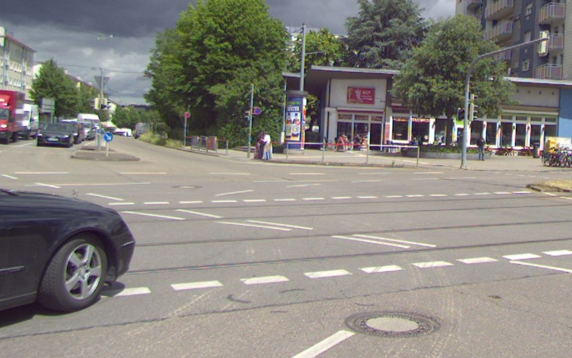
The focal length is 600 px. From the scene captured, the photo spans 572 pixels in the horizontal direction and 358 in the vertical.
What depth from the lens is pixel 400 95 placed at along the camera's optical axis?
4055 cm

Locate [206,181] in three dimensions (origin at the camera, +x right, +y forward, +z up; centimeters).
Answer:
(-204, 1632, -5)

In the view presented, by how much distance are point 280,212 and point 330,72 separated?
39.3 meters

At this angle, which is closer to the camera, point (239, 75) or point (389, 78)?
point (389, 78)

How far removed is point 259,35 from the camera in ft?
179

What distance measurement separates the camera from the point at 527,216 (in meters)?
10.8

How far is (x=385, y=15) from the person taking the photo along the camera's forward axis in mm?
68228

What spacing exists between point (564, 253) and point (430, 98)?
31267 millimetres

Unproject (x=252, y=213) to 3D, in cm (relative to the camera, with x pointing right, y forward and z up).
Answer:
(-55, 1071, -57)

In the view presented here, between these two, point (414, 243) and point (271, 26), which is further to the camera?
point (271, 26)

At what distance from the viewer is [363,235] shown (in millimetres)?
8654

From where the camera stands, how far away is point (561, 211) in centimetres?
1149

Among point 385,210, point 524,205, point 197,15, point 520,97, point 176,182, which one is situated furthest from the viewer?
point 197,15

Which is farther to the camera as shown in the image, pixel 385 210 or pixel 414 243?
pixel 385 210

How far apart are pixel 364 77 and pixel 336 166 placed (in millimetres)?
24948

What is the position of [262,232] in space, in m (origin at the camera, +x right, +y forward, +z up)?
(-0.32, 8.84, -0.73)

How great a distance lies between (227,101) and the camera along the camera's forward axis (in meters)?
51.8

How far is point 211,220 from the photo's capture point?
9.97 metres

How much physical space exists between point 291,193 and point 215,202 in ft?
7.95

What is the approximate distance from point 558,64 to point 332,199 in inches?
1908

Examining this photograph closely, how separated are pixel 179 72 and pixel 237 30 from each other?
637cm

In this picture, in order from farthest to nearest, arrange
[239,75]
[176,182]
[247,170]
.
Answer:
[239,75], [247,170], [176,182]

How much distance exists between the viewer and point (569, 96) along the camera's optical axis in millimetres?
46868
